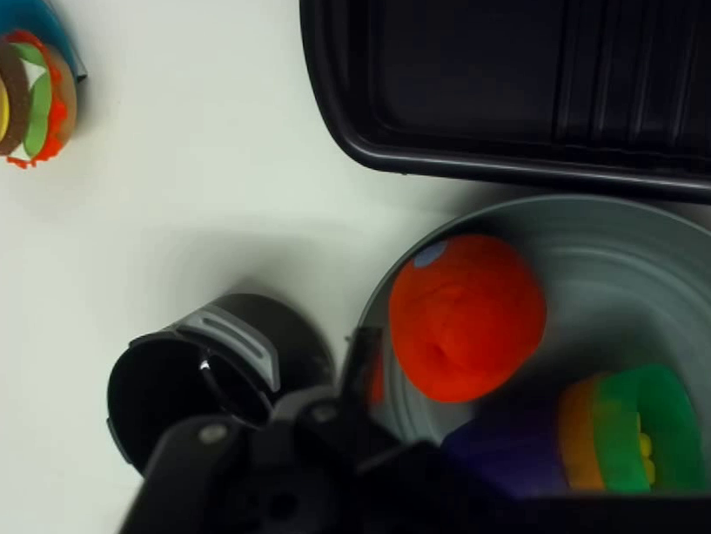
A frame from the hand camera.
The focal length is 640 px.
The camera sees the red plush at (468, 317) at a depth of 28.1 centimetres.
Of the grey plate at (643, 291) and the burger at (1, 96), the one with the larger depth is the burger.
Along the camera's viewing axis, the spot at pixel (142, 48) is 40.5 centimetres out.
